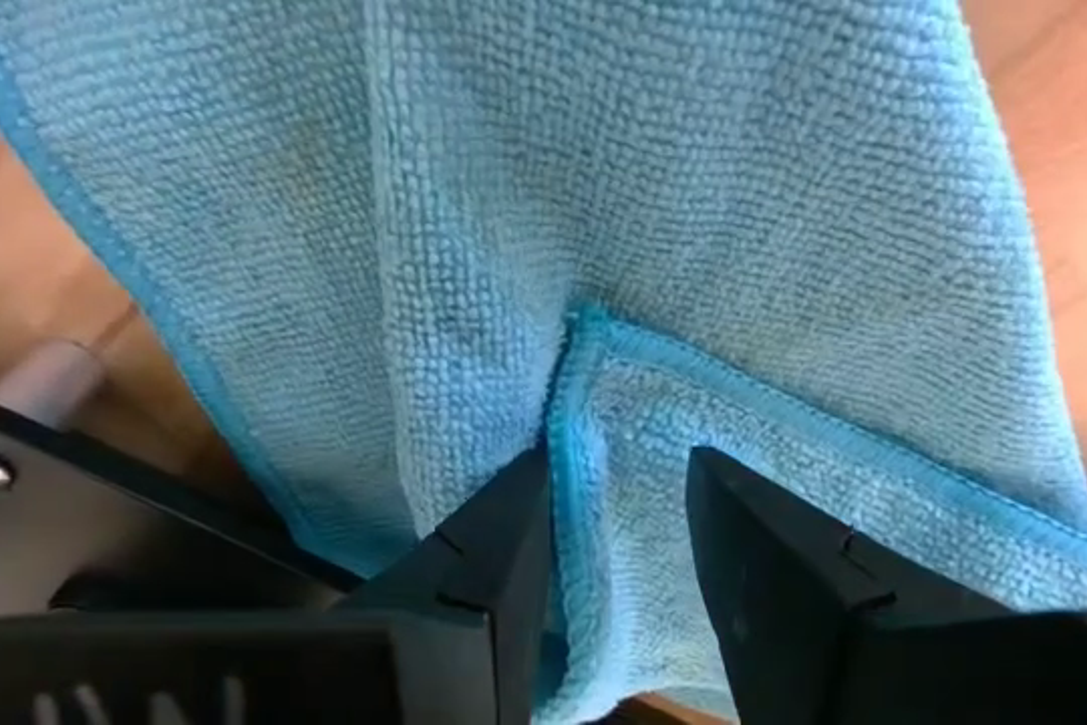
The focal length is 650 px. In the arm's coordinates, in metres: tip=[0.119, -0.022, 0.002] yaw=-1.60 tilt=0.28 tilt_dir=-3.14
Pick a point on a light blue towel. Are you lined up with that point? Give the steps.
Light blue towel: at (612, 383)
Going straight down, the gripper lands at: (611, 472)
Offset right in the image ≈ 0.001 m
Offset up in the image ≈ 0.014 m
Image right, in the arm's axes = (cos(yaw), sin(yaw)) = (cos(-1.60), sin(-1.60)) = (-0.029, -1.000)
Image up, in the arm's axes = (-sin(yaw), cos(yaw)) = (1.000, -0.029)
Move = offset right × image right + offset up × image up = 0.001 × (-0.029, -1.000) + 0.014 × (1.000, -0.029) = (0.014, -0.001) m
New position = tip + move = (0.119, -0.022) + (0.014, -0.001) = (0.133, -0.023) m
Length of the move = √(0.014² + (-0.001)²) = 0.014 m
Lined up (within 0.02 m)? 0.014 < 0.02, so yes
